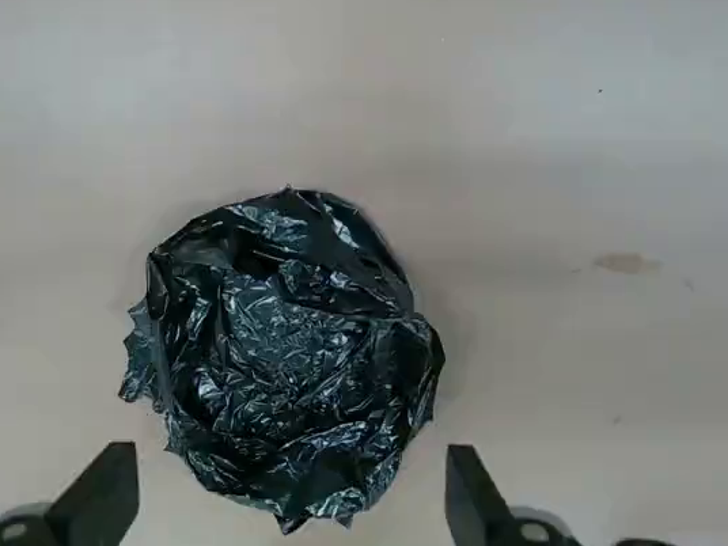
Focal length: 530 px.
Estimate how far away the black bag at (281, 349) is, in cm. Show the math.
Real span ≈ 35.7 cm
Edges: (177, 233), (393, 475)
Span in pixels = √((393 - 177)² + (475 - 233)²) = 324 px
Distance from the camera = focal length × real span / span in pixels = 530 × 35.7 / 324 = 58.4 cm
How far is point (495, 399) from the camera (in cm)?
64.0
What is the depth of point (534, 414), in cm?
64.7
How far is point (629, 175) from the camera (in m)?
0.563
